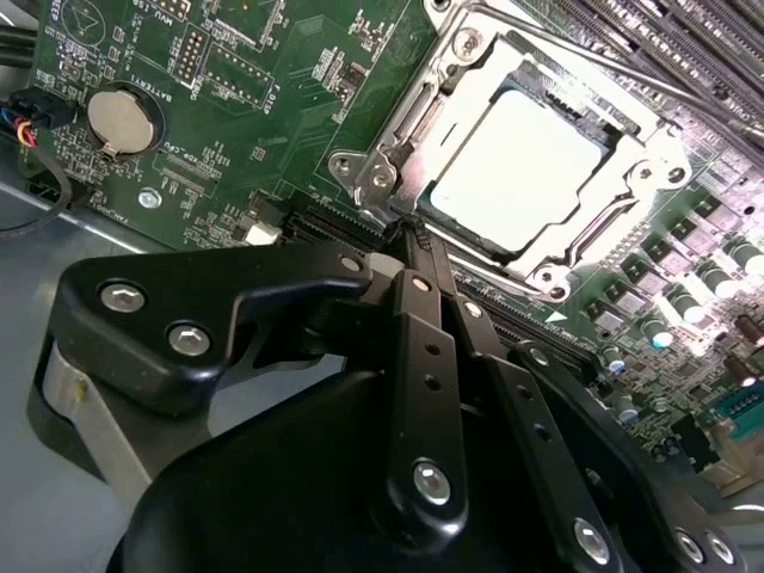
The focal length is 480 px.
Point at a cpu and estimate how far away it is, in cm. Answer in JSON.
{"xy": [525, 161], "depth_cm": 14.6}
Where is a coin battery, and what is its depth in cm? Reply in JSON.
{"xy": [125, 121], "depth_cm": 14.6}
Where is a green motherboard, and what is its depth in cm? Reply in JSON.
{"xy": [238, 72], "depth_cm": 14.3}
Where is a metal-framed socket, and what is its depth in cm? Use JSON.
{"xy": [393, 148], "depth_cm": 14.9}
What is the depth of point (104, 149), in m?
0.149
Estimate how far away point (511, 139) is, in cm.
14.2
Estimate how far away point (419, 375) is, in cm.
8.5
